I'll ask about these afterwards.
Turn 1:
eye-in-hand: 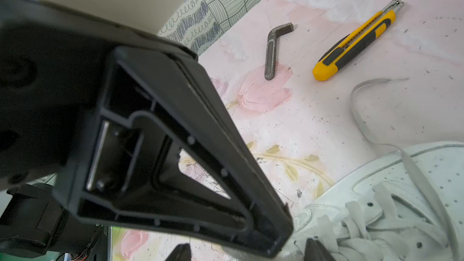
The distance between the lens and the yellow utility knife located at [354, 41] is 31 cm.
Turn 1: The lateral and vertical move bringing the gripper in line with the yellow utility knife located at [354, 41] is 16 cm right and 6 cm up.
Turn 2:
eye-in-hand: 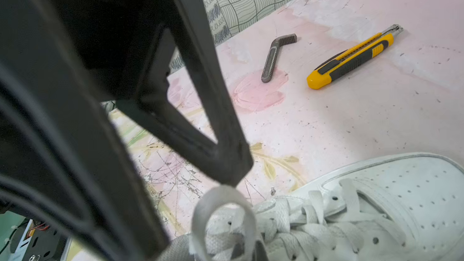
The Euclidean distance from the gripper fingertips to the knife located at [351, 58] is 31 cm.
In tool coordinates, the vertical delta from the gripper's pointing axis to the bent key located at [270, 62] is 2 cm up.
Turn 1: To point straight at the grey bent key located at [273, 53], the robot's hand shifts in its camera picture up.
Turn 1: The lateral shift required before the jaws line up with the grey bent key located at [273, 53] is 5 cm right.
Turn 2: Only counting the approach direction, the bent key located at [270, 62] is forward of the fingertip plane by 35 cm.
